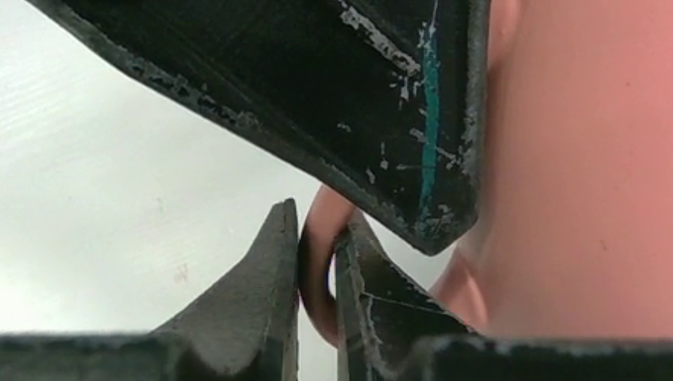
Query: Checking: how far is point (47, 264) from point (189, 18) in centimetres? Reply in plain English.
Result: The straight-line distance between point (47, 264) and point (189, 18) is 29.2cm.
Query: How much distance separates the camera from point (47, 264) in centimetres? Reply in plain English.
Result: From the viewpoint of this photo, point (47, 264) is 34.2cm away.
Query: From the camera, how far is point (429, 85) in centimetres? Reply in plain English.
Result: The distance between the lens and point (429, 85) is 9.9cm.
Query: Can you measure point (617, 202) to point (216, 157) in centimetres? Reply in plain English.
Result: The straight-line distance between point (617, 202) and point (216, 157) is 30.2cm.
Query: Estimate the distance from the camera to point (221, 269). Answer in centimetres. Reply in plain English.
Result: The depth at point (221, 269) is 35.8cm.
Query: Which has the larger distance to the camera, point (189, 18) or point (143, 236)? Reply in plain English.
Result: In terms of distance to the camera, between point (189, 18) and point (143, 236) the larger belongs to point (143, 236).
Query: Can you tell how far point (216, 157) is from the camera in centimetres? Reply in plain English.
Result: Point (216, 157) is at a depth of 37.9cm.
Query: I want to know how far point (617, 202) is from the camera. Answer in centimetres. Reply in plain English.
Result: The range from the camera to point (617, 202) is 10.0cm.
